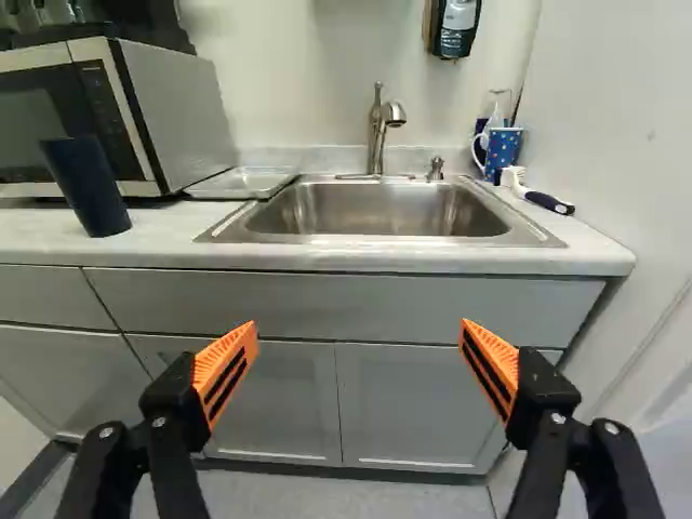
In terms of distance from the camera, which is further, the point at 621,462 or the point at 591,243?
the point at 591,243

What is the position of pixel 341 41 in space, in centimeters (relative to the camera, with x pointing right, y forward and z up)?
(-3.9, 69.8, 63.2)

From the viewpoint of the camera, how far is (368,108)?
0.779 m

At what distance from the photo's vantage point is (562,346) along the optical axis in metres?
0.464

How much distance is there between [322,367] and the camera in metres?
0.494

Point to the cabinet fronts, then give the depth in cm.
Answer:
(406, 400), 52.6 cm

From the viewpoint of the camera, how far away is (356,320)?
0.441 meters

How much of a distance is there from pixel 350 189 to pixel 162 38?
1.716ft

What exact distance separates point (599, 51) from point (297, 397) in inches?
34.47

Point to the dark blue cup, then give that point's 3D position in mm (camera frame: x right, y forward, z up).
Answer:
(89, 186), at (-436, 411, 139)

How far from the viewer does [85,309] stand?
1.591 ft

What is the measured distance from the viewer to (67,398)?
63.9 centimetres

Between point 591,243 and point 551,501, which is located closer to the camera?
point 551,501

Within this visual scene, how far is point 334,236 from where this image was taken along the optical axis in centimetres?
43.6

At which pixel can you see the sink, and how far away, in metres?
(378, 220), 0.777 metres

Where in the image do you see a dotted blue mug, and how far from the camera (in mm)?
[505,148], 688 mm

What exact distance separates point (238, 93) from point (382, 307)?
809 mm

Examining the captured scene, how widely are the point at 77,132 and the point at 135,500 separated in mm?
939

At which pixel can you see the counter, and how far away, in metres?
(162, 245), 0.423 metres

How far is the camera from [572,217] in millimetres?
499

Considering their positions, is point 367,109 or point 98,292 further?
point 367,109

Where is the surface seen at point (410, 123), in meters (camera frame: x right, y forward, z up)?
(0.169, 0.787, 0.452)

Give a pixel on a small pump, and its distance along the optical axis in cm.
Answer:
(434,169), 76.3 cm
